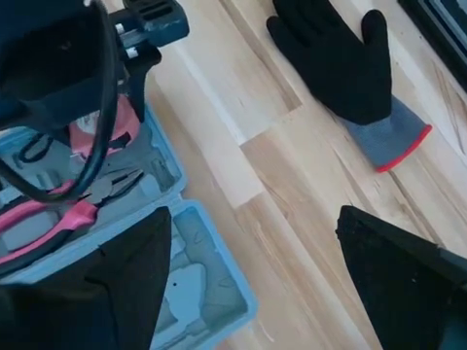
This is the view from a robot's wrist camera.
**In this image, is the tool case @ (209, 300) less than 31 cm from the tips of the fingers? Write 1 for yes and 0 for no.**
1

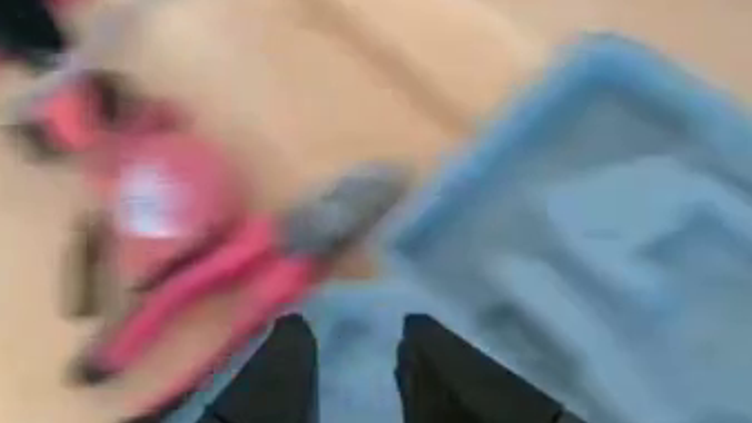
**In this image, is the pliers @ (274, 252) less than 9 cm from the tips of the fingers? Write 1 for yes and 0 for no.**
0

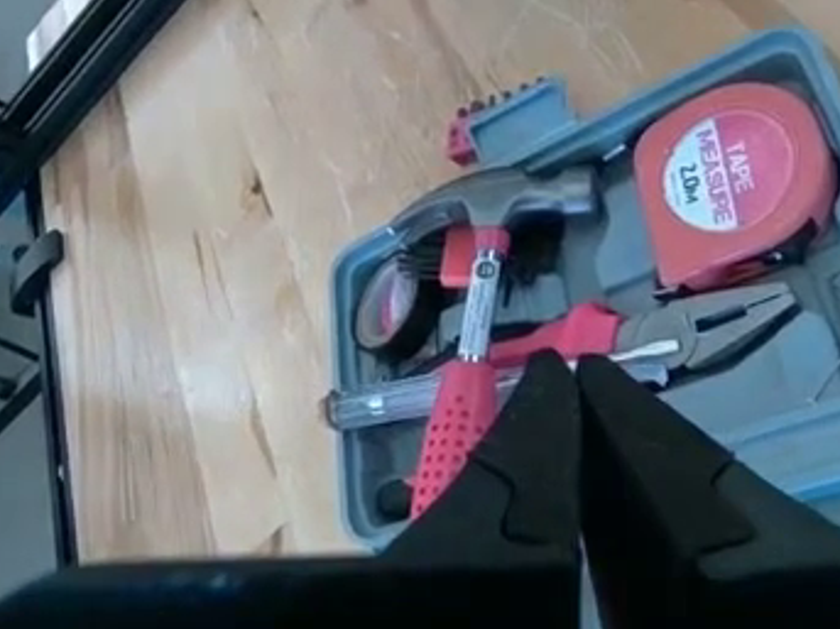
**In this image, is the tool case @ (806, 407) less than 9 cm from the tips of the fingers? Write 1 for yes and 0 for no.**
0

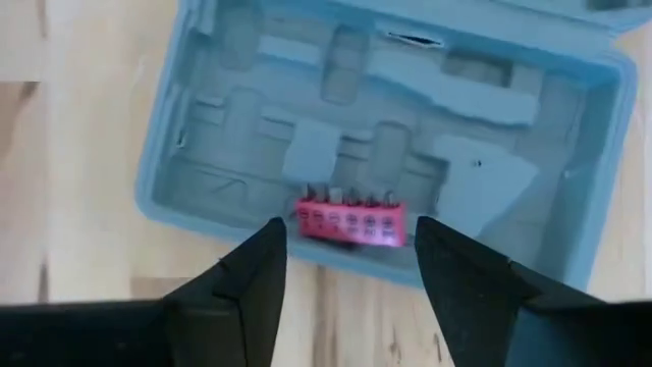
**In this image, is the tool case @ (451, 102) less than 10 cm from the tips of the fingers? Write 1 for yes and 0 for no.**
1

